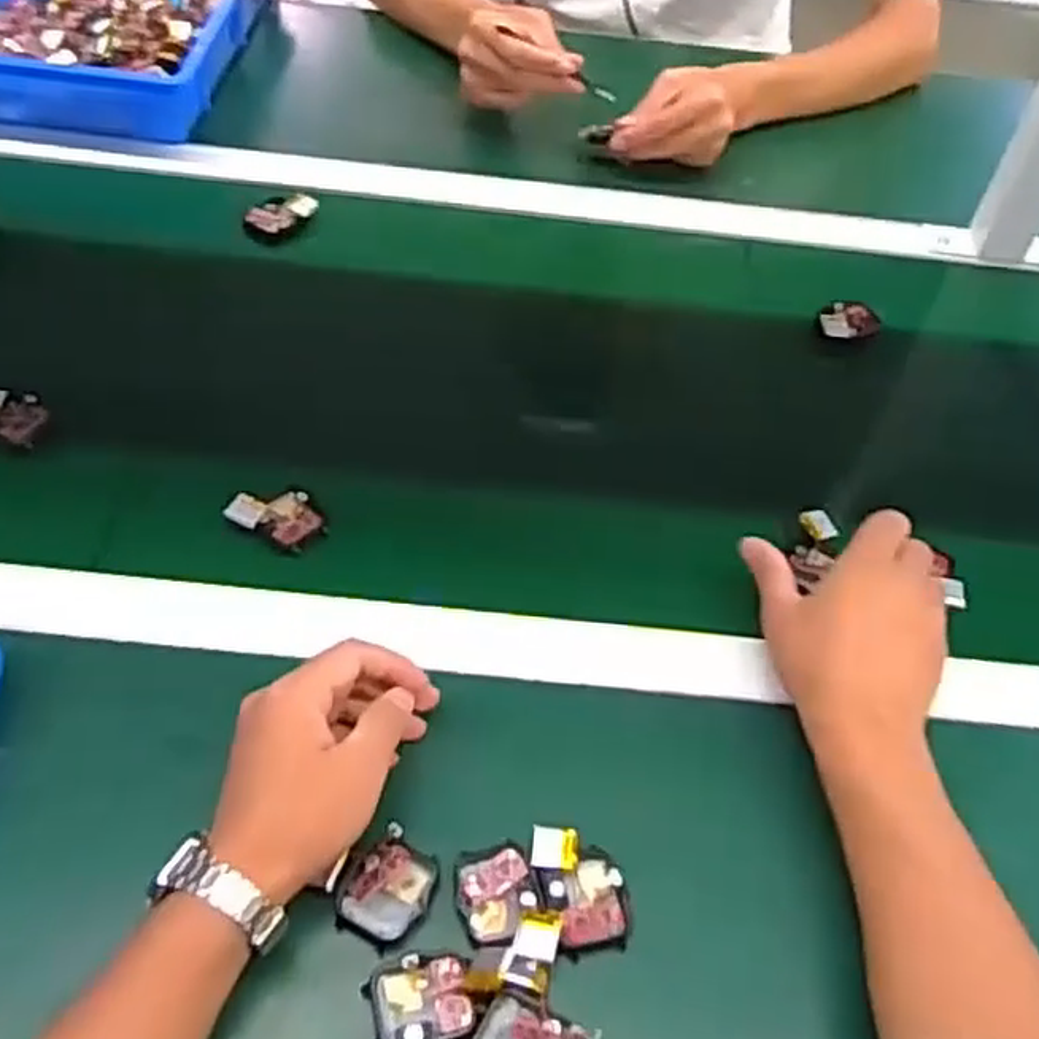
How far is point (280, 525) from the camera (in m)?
0.611
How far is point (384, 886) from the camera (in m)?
0.480
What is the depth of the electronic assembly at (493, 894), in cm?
49.0
